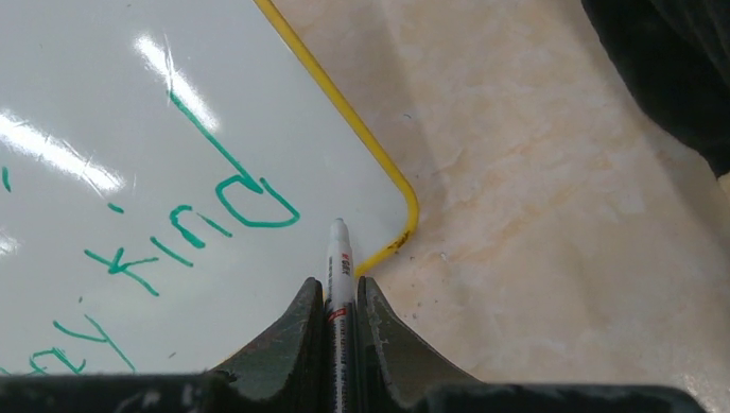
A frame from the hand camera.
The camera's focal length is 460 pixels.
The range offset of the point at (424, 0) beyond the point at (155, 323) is 0.105 metres.
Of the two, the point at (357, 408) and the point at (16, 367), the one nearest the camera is the point at (357, 408).
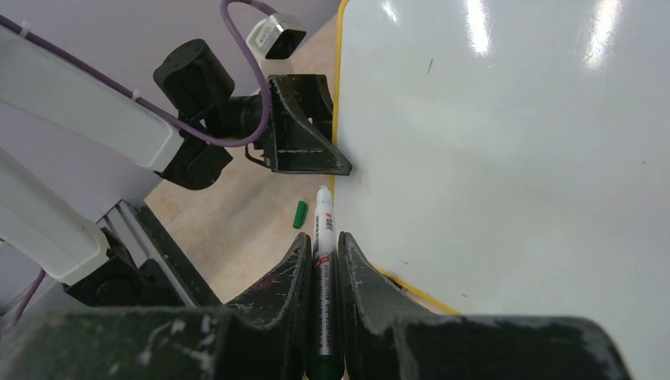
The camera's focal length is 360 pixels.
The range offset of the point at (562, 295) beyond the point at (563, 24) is 0.050 metres.
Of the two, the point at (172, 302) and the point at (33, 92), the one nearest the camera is the point at (33, 92).
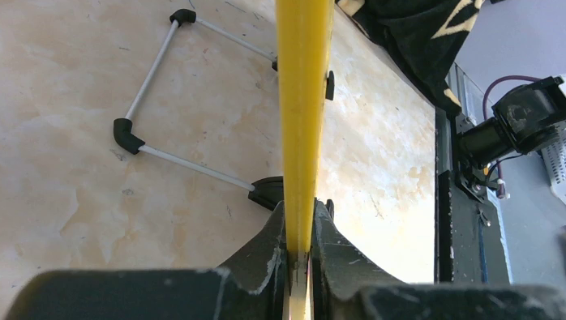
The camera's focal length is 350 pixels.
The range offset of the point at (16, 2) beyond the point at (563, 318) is 0.204 metres.
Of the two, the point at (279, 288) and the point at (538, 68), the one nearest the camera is the point at (279, 288).
